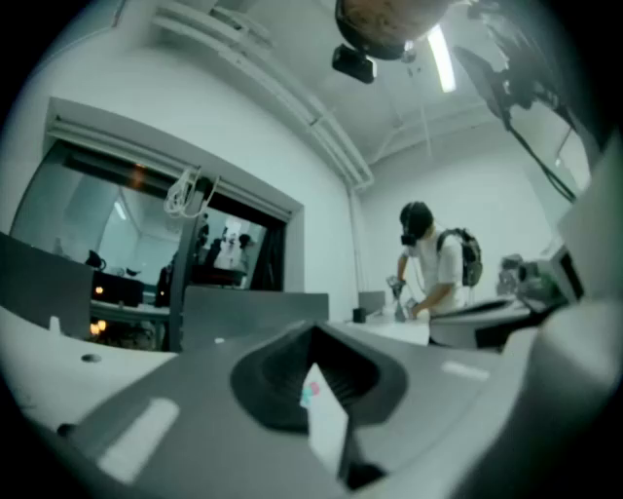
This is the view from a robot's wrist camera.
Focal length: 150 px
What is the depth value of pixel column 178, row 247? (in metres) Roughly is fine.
About 0.67 metres
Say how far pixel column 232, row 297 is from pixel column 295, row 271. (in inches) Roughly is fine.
About 26 inches
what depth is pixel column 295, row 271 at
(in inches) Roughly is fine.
About 46 inches
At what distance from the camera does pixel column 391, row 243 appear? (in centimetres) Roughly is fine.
About 202 centimetres
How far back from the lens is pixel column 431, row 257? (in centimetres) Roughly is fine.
About 87 centimetres
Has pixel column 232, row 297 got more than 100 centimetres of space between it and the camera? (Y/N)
N
